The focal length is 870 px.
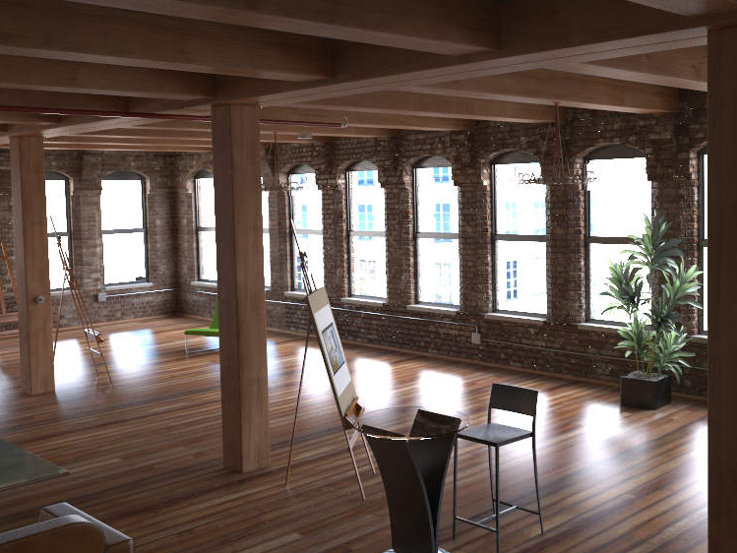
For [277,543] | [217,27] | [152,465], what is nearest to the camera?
[217,27]

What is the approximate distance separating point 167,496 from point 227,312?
153 centimetres

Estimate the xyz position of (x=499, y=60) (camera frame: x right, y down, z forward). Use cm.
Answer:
(76, -125, 498)

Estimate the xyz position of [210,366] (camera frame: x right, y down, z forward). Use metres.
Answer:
(-2.16, 1.23, 12.12)

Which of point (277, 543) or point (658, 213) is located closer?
point (277, 543)

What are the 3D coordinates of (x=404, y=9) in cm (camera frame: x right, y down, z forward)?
(18, -135, 436)

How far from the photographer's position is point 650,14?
419 cm

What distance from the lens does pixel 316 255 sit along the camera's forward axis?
14.4 metres

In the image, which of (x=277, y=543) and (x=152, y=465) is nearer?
(x=277, y=543)

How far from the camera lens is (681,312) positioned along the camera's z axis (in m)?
9.48

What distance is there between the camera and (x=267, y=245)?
1536 cm

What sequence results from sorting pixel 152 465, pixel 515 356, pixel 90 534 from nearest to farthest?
1. pixel 90 534
2. pixel 152 465
3. pixel 515 356

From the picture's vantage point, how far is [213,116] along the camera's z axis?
7336 mm

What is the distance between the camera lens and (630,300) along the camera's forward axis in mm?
9041

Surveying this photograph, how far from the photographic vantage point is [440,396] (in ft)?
32.7

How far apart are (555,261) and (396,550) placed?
5.86 m

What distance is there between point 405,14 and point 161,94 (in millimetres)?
3022

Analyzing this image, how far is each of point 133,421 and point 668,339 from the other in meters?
5.71

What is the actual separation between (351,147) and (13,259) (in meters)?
6.38

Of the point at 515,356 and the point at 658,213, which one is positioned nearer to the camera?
the point at 658,213

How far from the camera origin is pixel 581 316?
1053 cm

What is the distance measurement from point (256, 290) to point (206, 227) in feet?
31.7

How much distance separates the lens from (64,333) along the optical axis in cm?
1555
